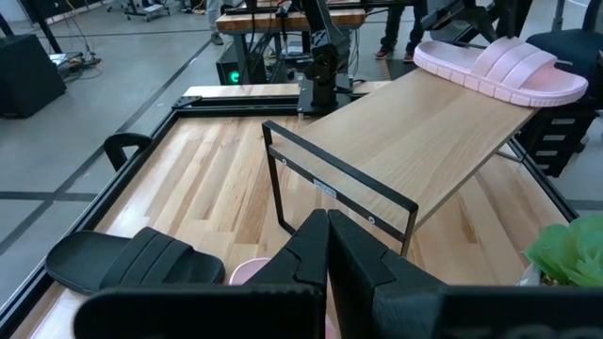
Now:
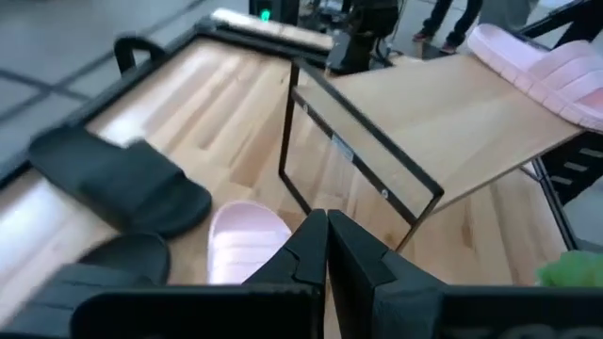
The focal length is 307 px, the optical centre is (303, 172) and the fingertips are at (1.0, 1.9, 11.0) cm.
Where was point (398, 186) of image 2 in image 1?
[381, 210]
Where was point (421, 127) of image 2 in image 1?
[391, 148]
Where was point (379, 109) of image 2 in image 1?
[349, 144]
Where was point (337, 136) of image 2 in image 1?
[318, 179]
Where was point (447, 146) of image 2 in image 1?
[416, 160]
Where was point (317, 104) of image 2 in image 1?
[293, 156]
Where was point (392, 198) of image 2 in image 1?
[379, 222]
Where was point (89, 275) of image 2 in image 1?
out of view
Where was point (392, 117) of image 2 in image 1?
[363, 148]
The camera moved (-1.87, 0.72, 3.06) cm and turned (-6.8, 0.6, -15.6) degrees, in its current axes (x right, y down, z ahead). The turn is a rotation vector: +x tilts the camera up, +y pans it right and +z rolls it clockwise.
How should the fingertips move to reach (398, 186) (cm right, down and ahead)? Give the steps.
Match in image 1: (381, 210)
Lens distortion: small
Corrected for the turn = (381, 210) rotated by (6.8, -0.6, 15.6) degrees = (369, 193)
Shift in x = 369 - 398 = -29 px
Pixels from centre = 369 - 303 = 66 px
Depth = (focal length * move right - pixels from centre * move ahead) / shift = (307 * (-1.87) - 66 * 3.06) / (-29) = (-574.09 - 201.96) / (-29) = -776.05 / (-29) = 26.8 cm
Right of the camera = (x - centre x) * depth / focal length = (398 - 303) * 26.8 / 307 = 8.3 cm
Down from the camera = (y - centre y) * depth / focal length = (186 - 172) * 26.8 / 307 = 1.2 cm
From the fingertips = (right, down, depth) - fingertips = (8.3, 1.2, 26.8) - (1.0, 1.9, 11.0) = (7.3, -0.7, 15.8) cm
Between the fingers? no
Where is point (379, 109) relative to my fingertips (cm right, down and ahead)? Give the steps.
Match in image 1: (349, 144)
Lens distortion: small
Corrected for the turn = (349, 144) rotated by (6.8, -0.6, 15.6) degrees = (357, 121)
Shift in x = 357 - 379 = -22 px
Pixels from centre = 357 - 303 = 54 px
Depth = (focal length * move right - pixels from centre * move ahead) / shift = (307 * (-1.87) - 54 * 3.06) / (-22) = (-574.09 - 165.24) / (-22) = -739.33 / (-22) = 33.6 cm
Right of the camera = (x - centre x) * depth / focal length = (379 - 303) * 33.6 / 307 = 8.3 cm
Down from the camera = (y - centre y) * depth / focal length = (109 - 172) * 33.6 / 307 = -6.9 cm
From the fingertips = (right, down, depth) - fingertips = (8.3, -6.9, 33.6) - (1.0, 1.9, 11.0) = (7.3, -8.8, 22.6) cm
Between the fingers? no
